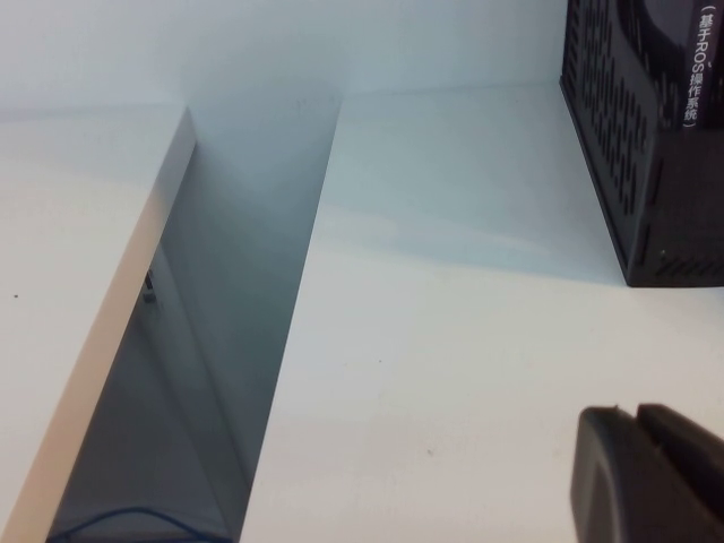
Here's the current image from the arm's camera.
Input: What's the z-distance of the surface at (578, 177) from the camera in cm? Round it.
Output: 47
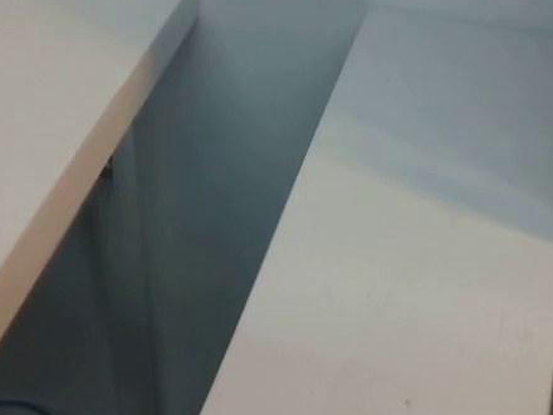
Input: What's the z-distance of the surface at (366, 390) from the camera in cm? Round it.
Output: 31
